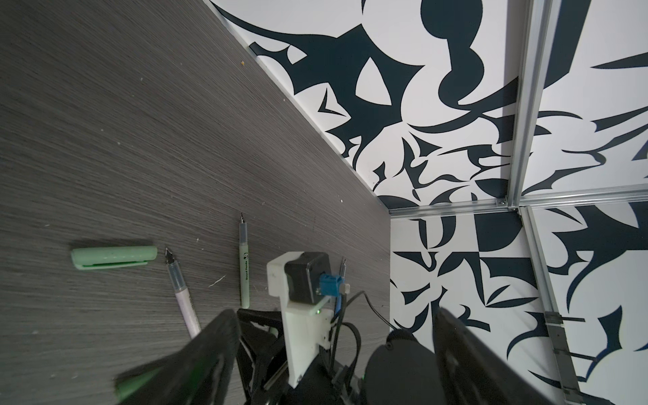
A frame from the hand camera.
**hmm, the pale green pen at (244, 252)... left of my hand or right?**
left

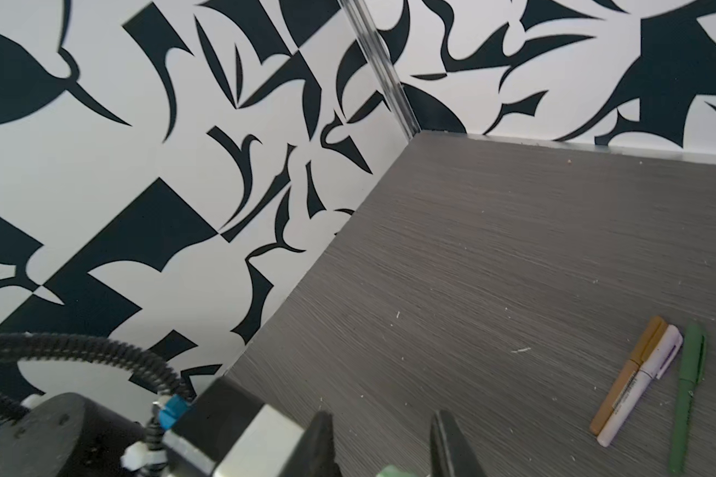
**hmm, the dark green pen at (693, 352)... left of my hand or right?**
right

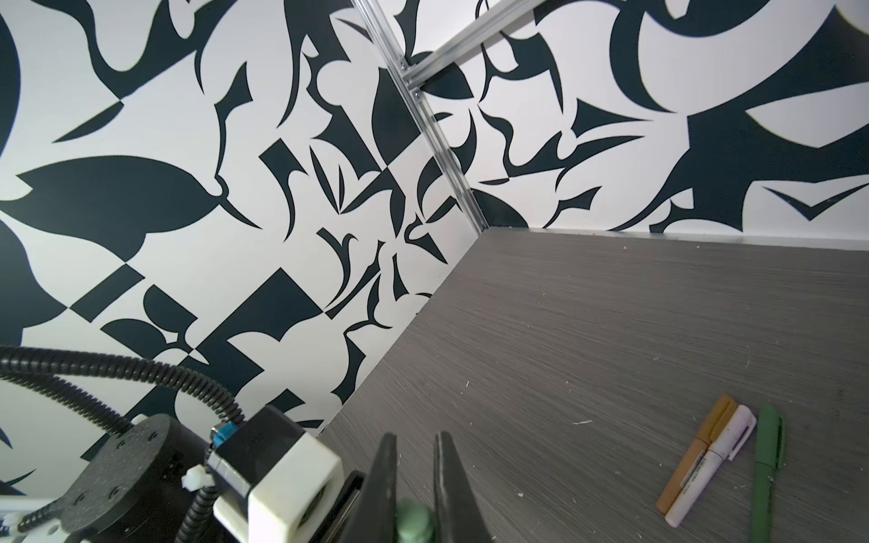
**hmm, the dark green pen at (771, 423)... left of my hand or right?**
right

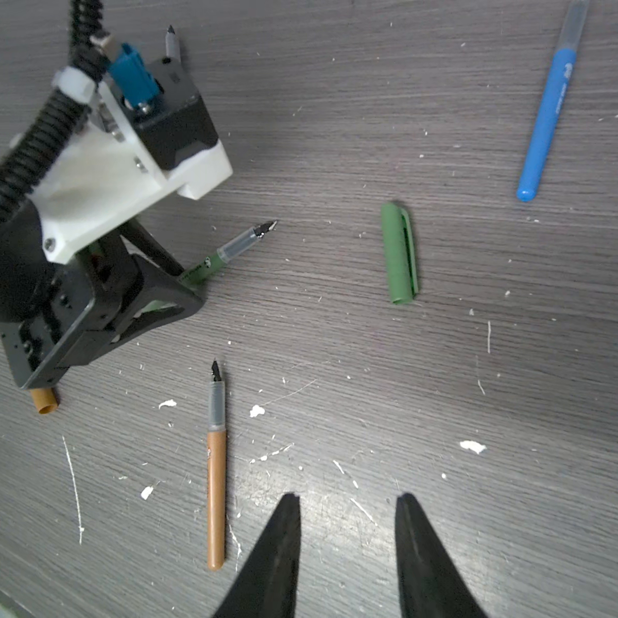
**hmm, the orange-brown pen at (215, 397)... left of my hand or right?**
left

